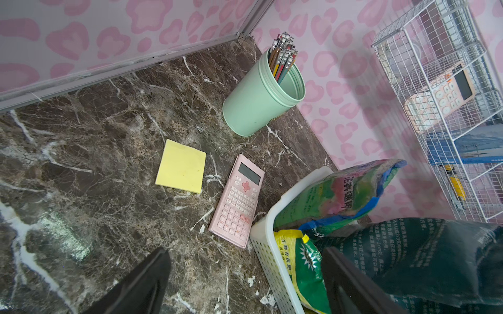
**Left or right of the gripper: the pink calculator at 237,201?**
Left.

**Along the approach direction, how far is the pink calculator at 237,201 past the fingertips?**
About 20.8 cm.

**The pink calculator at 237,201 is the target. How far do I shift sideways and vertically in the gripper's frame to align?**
Left 1.7 cm and down 14.2 cm.

